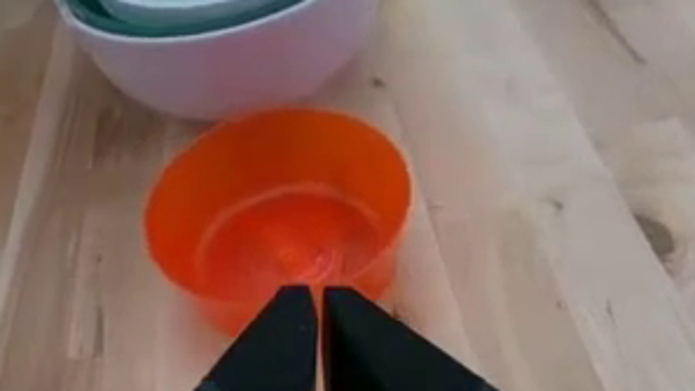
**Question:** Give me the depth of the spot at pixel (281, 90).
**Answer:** 386 millimeters.

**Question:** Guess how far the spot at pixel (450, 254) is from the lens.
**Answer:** 358 millimeters.

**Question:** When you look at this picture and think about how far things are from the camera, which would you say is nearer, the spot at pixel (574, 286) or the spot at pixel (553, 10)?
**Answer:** The spot at pixel (574, 286).

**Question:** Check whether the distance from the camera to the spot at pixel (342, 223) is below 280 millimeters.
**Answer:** No.

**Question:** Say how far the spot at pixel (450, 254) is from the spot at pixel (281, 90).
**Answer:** 117 millimeters.

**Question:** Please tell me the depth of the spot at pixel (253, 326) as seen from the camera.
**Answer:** 89 millimeters.

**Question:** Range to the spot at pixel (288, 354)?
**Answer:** 80 millimeters.

